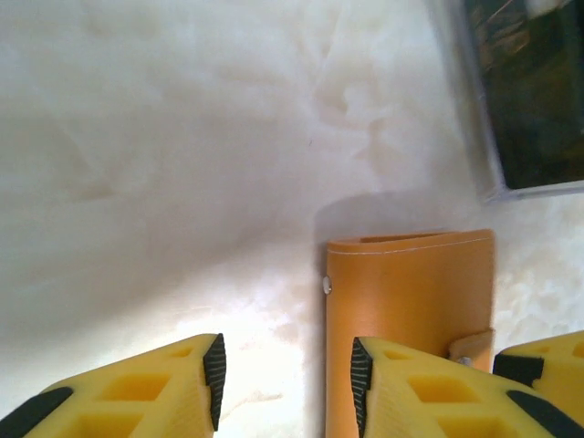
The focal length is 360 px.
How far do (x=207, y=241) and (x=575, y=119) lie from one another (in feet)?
0.487

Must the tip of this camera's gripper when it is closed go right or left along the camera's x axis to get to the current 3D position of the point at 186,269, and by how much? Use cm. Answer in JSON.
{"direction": "left", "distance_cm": 3.2}

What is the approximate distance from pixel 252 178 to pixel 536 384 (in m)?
0.121

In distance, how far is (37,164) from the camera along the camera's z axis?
0.093 meters

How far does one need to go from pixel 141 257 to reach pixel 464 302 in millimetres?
118

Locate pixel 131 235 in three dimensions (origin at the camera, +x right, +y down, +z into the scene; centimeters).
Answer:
(-4.6, 0.4, 10.6)

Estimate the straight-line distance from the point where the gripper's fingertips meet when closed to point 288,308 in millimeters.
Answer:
39

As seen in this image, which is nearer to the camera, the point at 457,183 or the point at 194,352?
the point at 194,352

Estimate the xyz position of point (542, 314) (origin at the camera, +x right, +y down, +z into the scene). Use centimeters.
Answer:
(15.4, 5.6, 21.4)

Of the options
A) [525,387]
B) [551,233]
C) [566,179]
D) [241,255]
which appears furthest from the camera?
[551,233]

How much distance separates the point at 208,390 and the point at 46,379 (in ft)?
0.180

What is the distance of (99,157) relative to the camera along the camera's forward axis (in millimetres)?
100

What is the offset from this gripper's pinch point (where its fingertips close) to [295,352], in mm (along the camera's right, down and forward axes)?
(3, 15, 42)

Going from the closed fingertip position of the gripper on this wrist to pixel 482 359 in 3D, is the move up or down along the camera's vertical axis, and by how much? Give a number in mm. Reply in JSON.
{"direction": "down", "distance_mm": 21}

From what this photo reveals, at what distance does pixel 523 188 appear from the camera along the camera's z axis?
0.164 m

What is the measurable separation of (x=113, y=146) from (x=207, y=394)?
71 millimetres

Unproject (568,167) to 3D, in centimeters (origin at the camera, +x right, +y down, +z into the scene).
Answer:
(11.9, -2.3, 14.9)

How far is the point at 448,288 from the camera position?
13.4 centimetres

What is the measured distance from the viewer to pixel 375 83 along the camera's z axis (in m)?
0.140

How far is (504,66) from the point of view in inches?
5.82

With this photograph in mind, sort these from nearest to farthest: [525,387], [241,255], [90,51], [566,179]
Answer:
[525,387], [90,51], [241,255], [566,179]

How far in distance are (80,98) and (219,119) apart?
0.039 m

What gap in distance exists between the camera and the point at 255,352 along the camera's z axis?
128mm

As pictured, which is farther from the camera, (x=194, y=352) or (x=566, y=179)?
(x=566, y=179)

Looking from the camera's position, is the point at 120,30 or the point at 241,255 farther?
the point at 241,255

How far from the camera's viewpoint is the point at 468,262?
138mm

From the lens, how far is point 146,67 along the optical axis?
4.04 inches
